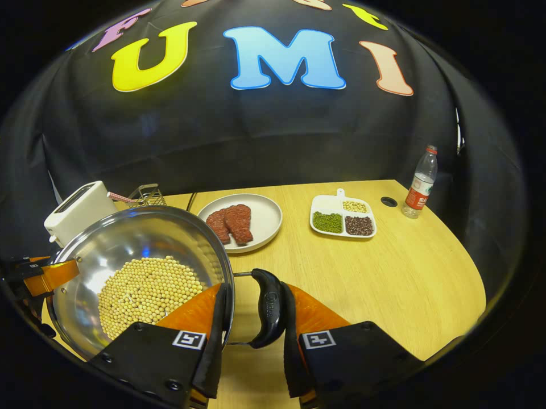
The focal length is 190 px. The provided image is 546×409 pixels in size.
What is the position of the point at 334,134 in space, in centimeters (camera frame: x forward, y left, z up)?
(53.1, -20.3, 25.4)

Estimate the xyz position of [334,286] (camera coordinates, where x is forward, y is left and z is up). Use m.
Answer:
(0.277, -0.111, -0.159)

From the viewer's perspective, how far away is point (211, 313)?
0.284 ft

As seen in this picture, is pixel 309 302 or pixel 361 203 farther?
pixel 361 203

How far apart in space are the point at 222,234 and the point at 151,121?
0.47 m

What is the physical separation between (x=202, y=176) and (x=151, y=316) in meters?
0.52

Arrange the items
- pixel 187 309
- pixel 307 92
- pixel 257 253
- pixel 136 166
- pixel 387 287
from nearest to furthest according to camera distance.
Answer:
pixel 187 309 → pixel 387 287 → pixel 257 253 → pixel 307 92 → pixel 136 166

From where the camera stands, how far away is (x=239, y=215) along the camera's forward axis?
0.42m

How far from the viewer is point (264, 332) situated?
91 mm

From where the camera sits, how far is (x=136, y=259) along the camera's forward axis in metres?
0.20

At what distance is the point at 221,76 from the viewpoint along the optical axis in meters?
0.39

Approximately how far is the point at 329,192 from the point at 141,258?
1.728 feet

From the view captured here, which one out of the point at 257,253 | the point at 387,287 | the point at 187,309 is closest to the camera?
the point at 187,309

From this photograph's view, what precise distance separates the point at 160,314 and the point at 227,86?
0.59 metres

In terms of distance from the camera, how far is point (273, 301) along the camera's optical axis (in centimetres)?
11.2

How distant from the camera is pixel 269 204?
1.539 ft

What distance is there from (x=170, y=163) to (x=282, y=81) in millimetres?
466

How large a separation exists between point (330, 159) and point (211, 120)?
15.95 inches

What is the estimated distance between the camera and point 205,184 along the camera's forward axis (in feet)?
1.94

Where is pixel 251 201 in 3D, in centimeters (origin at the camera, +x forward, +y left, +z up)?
(49.4, 5.9, 0.8)

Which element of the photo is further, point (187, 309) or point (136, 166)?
point (136, 166)

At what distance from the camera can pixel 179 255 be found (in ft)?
0.68

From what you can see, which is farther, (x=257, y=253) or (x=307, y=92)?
(x=307, y=92)
